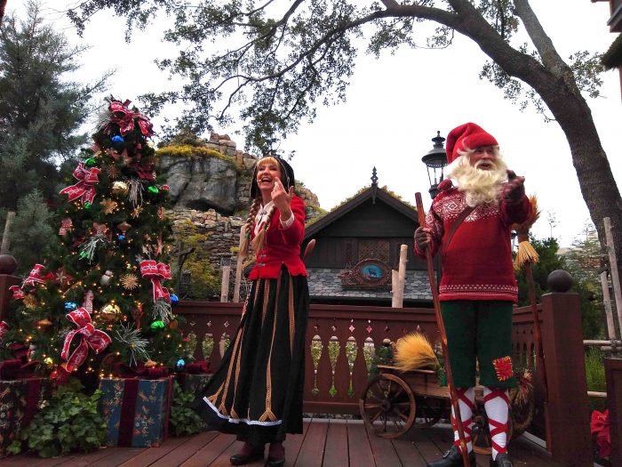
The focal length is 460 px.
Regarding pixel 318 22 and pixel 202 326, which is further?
pixel 318 22

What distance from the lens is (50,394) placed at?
293 cm

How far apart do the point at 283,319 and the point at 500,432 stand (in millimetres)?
1282

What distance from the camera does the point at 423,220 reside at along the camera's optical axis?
257 cm

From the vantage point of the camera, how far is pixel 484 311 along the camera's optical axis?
2428 millimetres

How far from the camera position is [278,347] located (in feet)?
8.67

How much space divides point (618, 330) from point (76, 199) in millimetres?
6567

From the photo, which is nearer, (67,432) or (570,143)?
(67,432)

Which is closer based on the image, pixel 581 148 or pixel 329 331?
pixel 329 331

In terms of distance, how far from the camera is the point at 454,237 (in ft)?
8.39

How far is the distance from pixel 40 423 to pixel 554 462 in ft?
10.2

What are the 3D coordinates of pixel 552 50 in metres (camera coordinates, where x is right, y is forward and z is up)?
(3.97, 7.54, 3.01)

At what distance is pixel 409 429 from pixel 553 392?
1035mm

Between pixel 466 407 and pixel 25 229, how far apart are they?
8438 mm

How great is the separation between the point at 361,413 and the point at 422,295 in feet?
33.2

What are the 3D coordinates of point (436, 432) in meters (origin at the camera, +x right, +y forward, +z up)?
(1.00, 3.66, -1.59)

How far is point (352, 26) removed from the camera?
9125 millimetres

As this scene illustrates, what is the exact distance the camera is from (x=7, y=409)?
2.60 metres

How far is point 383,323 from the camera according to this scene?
4.19 metres

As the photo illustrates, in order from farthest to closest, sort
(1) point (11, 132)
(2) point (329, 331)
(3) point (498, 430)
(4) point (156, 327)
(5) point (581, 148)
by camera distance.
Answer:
(1) point (11, 132) → (5) point (581, 148) → (2) point (329, 331) → (4) point (156, 327) → (3) point (498, 430)

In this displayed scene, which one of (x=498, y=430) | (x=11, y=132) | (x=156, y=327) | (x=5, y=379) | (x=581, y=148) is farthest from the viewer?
(x=11, y=132)

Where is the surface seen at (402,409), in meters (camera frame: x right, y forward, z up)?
(0.70, 3.49, -1.34)

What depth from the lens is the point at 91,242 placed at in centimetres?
331
